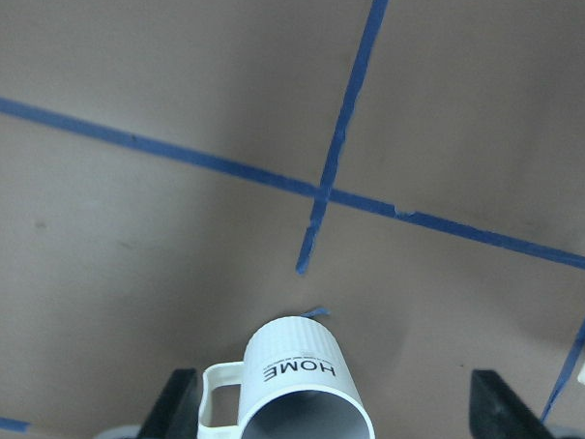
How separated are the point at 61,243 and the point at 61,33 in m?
0.143

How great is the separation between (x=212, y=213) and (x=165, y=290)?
7.0cm

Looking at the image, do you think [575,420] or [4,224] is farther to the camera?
[575,420]

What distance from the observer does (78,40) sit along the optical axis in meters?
0.294

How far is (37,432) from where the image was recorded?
358 mm

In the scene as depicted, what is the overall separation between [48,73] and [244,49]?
0.427 feet

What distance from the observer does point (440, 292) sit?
1.157 feet

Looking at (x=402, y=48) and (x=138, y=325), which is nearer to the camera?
(x=402, y=48)

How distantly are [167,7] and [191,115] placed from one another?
0.229 ft

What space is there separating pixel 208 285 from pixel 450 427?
0.241m

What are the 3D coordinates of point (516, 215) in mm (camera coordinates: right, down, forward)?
(172, -3, 342)

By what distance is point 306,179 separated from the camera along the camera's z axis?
325 millimetres

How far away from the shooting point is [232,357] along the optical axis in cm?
35.4

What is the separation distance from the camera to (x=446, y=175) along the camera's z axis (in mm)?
331

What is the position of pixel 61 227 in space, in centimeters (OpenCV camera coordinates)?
(-16.5, 0.6, 32.2)

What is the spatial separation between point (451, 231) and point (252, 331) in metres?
0.171

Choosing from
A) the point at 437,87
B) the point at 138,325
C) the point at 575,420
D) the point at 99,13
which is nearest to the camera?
the point at 99,13

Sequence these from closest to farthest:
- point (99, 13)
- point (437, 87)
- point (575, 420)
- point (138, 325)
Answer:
point (99, 13), point (437, 87), point (138, 325), point (575, 420)

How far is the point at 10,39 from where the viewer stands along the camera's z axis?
29.1 centimetres

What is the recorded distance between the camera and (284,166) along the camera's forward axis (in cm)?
32.2

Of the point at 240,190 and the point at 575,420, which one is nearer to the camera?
the point at 240,190

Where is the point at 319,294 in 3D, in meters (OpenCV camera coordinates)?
(0.021, 0.058, 0.347)

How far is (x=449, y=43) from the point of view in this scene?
0.309 m
